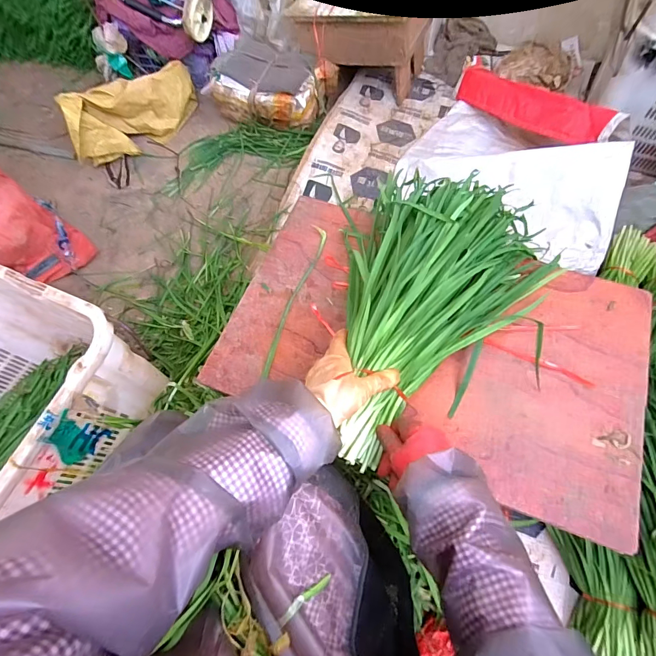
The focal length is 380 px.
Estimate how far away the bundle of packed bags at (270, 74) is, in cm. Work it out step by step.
Opposite edges: (206, 87), (318, 86)
Physical size ≈ 38.4 cm
Size in the image = sqrt((318 - 206)^2 + (87 - 86)^2) = 112 px
Depth = focal length * physical size / size in the image = 380 * 38.4 / 112 = 130.3 cm
